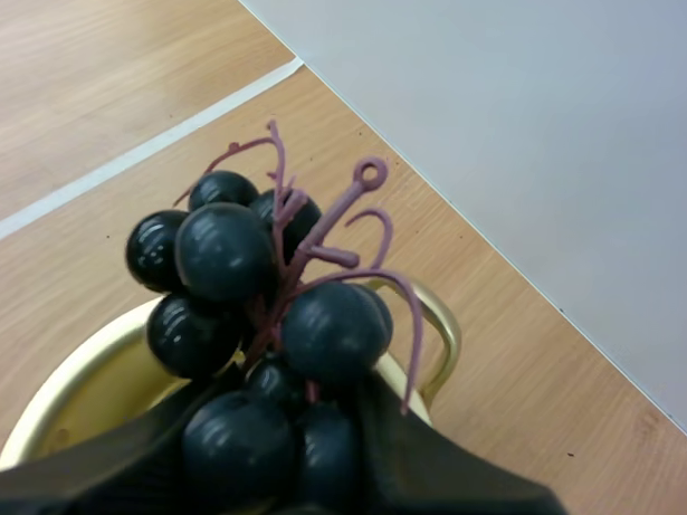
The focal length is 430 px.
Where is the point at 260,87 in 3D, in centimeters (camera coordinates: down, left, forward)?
(-12.8, 6.3, 32.8)

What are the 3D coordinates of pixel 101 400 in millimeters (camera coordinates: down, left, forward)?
(62, 104, 184)

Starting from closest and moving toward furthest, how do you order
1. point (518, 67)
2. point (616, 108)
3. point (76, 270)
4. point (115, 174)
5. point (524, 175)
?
point (616, 108) → point (518, 67) → point (524, 175) → point (76, 270) → point (115, 174)

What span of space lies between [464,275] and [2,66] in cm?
36.5

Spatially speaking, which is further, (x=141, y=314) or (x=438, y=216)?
(x=438, y=216)

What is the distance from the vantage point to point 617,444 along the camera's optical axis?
0.781 ft

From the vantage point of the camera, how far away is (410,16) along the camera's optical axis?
0.733ft

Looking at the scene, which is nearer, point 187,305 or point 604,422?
point 187,305

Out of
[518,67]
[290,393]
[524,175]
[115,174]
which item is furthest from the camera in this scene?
[115,174]

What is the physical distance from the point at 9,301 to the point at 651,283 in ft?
1.127

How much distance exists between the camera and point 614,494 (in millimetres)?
228

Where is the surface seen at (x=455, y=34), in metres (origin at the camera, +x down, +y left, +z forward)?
(-0.108, -0.054, 0.208)

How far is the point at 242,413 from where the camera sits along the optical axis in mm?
79

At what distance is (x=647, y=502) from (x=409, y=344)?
149 millimetres

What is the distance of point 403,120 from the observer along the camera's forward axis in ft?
0.924

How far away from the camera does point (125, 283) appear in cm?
25.9

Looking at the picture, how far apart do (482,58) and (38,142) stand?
0.290 meters

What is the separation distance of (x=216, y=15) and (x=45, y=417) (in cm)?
32.4

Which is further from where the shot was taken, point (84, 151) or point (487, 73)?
point (84, 151)

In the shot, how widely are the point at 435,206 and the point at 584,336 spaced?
124 millimetres

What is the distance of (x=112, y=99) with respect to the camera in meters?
0.314

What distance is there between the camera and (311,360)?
0.089 meters

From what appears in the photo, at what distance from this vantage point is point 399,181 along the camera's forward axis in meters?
0.301
